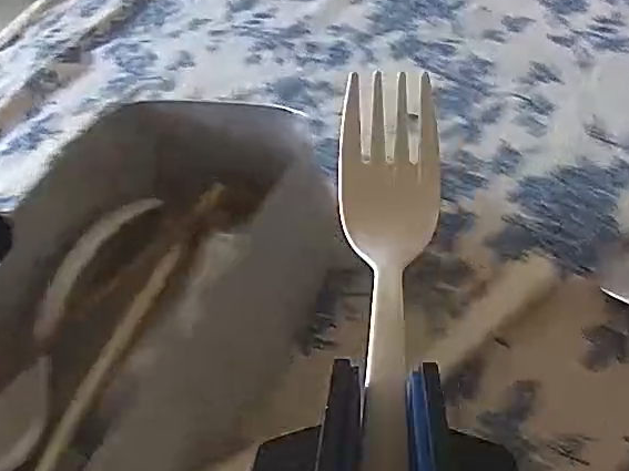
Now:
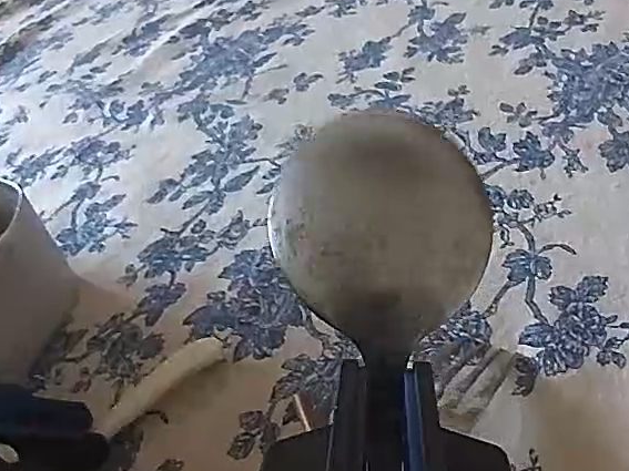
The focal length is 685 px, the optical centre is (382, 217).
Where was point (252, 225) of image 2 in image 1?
[523, 152]
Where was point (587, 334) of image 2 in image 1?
out of view
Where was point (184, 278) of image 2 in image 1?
[468, 205]
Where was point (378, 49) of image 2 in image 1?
out of view
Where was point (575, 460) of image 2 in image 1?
out of view
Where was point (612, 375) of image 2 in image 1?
out of view
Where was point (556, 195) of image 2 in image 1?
out of view
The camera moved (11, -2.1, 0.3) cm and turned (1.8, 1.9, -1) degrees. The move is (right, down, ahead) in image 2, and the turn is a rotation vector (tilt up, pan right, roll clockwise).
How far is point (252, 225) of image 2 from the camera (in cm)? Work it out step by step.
In image 1: (523, 152)
Lens distortion: small
Without the rotation = (523, 152) rotated by (-1.8, -1.9, 1) degrees = (500, 176)
Shift in x = 500 - 252 = 248 px
Pixels from centre = 500 - 382 = 118 px
Depth = (focal length * move right - pixels from centre * move ahead) / shift = (685 * 11 - 118 * 0.3) / 248 = (7535 - 35.4) / 248 = 7499.6 / 248 = 30.2 cm
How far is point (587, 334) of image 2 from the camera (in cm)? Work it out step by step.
In image 1: out of view, so can't triangulate
Depth by eye ~ 22.5 cm
